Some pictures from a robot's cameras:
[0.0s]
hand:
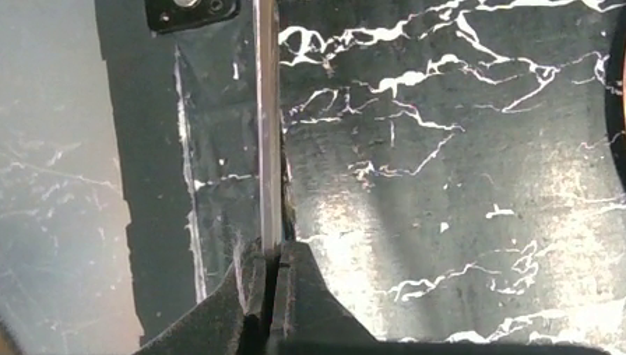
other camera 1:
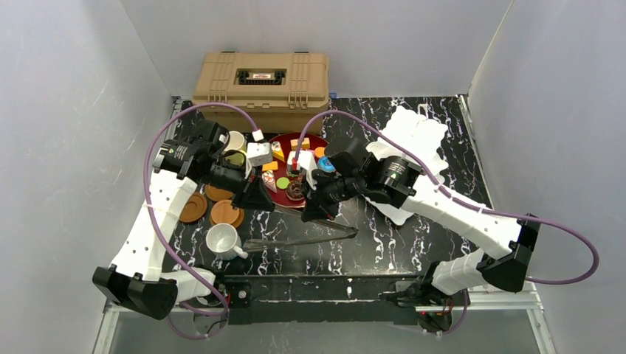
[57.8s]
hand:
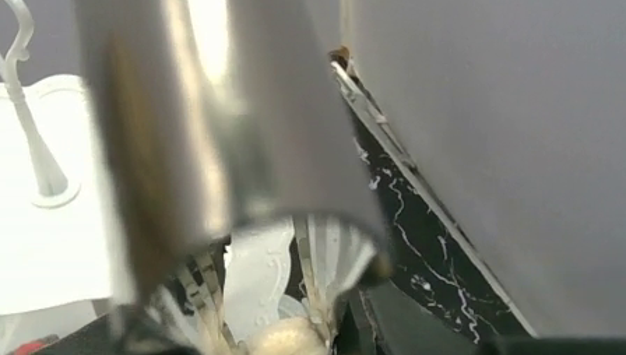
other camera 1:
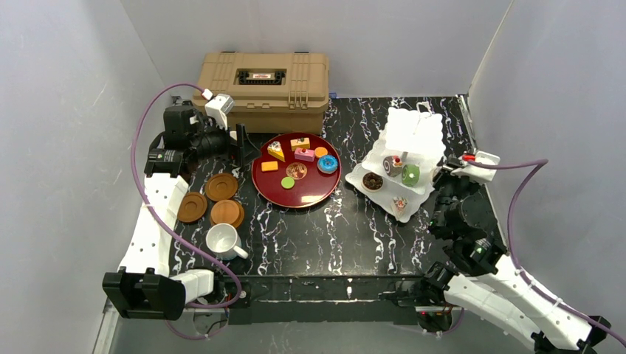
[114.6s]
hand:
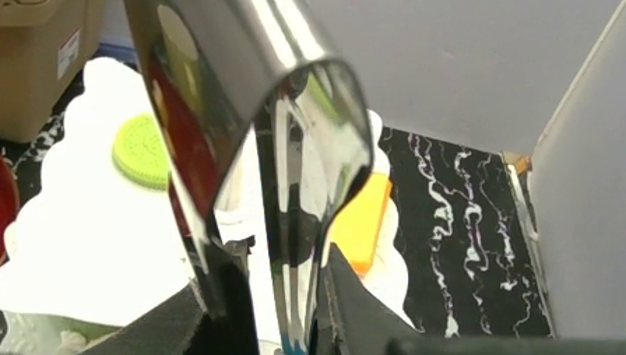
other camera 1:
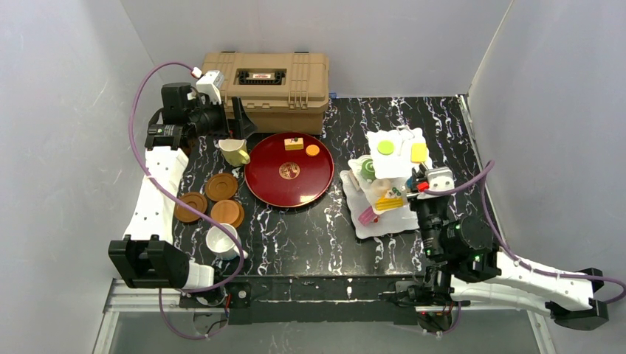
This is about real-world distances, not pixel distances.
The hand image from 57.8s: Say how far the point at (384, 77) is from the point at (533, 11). 0.295 metres
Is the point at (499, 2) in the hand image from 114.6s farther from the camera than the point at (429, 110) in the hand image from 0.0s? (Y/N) Y
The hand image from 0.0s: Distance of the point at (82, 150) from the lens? 0.453 metres
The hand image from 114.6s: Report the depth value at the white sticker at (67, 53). 0.606 metres
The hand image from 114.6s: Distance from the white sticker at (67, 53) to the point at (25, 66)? 0.088 metres
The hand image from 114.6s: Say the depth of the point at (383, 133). 0.779 metres
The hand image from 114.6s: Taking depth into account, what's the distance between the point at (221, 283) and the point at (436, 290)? 0.537 metres
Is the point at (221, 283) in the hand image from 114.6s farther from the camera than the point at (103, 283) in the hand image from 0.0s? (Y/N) N
